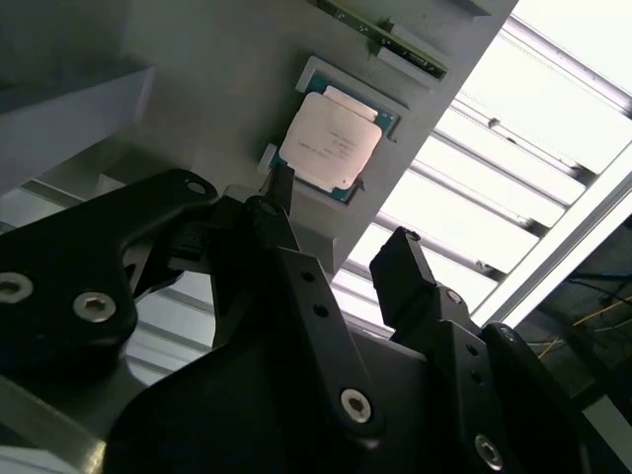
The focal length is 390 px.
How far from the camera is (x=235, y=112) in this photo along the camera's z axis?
20.6 centimetres

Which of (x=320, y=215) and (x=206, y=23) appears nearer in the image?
(x=206, y=23)

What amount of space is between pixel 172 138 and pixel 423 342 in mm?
175

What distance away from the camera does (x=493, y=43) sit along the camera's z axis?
19.5cm

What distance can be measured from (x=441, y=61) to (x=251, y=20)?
9.1cm

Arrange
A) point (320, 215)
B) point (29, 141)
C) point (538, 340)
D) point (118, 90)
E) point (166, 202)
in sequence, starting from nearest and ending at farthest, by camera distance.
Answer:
point (166, 202) < point (29, 141) < point (118, 90) < point (320, 215) < point (538, 340)

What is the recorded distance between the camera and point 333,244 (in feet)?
0.791

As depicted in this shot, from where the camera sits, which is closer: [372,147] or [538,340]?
[372,147]

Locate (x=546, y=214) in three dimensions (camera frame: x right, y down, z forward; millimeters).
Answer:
(144, -13, 241)

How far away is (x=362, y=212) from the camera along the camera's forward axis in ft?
0.768

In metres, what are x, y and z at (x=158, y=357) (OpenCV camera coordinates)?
(-0.124, 0.097, 0.308)

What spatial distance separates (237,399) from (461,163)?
0.660ft

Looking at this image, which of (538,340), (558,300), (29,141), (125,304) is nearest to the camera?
(125,304)

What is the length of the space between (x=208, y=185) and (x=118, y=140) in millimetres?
136

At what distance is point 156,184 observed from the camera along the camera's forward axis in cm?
10.0

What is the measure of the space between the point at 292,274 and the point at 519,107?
0.616 feet

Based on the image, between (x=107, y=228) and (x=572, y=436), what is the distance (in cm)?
10.4

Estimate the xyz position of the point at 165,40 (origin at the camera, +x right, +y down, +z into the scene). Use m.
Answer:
(-0.073, -0.095, 0.190)

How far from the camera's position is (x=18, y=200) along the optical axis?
24.1 cm

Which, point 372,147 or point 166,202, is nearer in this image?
point 166,202

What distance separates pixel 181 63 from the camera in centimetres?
19.5

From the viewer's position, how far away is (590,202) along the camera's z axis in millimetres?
235

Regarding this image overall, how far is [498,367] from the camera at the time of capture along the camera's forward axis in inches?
3.94
